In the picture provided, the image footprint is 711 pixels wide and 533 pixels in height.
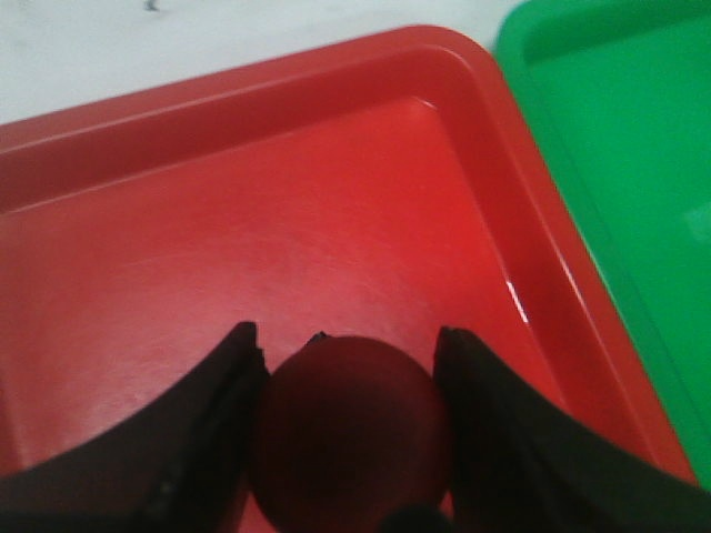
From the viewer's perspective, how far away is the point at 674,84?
31.1 cm

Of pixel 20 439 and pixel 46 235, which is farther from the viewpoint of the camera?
pixel 46 235

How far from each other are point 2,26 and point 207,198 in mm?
131

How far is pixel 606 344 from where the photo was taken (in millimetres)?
226

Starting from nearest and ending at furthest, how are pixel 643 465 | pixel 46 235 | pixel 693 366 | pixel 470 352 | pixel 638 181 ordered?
pixel 643 465 < pixel 470 352 < pixel 46 235 < pixel 693 366 < pixel 638 181

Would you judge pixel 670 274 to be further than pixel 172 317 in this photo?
Yes

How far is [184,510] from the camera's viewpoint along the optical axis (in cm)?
7.1

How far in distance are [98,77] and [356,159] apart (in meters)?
0.128

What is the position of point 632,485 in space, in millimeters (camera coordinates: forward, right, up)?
(66, 33, -29)

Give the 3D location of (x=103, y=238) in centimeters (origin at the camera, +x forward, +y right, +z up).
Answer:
(23.8, -11.0, 0.2)

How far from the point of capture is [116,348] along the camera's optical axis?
22.6cm

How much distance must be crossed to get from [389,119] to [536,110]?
0.231 feet

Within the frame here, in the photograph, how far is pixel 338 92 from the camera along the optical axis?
256 millimetres

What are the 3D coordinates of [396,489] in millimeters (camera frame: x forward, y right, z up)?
(94, 7, -42)

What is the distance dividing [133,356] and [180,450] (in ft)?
0.559

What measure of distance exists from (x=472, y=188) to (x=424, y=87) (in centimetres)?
5.6

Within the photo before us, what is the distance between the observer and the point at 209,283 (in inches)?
9.41

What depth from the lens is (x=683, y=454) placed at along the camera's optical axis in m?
0.217

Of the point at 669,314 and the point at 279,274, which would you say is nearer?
the point at 279,274

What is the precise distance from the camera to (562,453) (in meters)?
0.073

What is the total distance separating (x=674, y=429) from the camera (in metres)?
0.221

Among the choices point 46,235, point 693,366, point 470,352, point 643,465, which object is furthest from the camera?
point 693,366

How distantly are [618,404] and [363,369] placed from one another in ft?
0.547
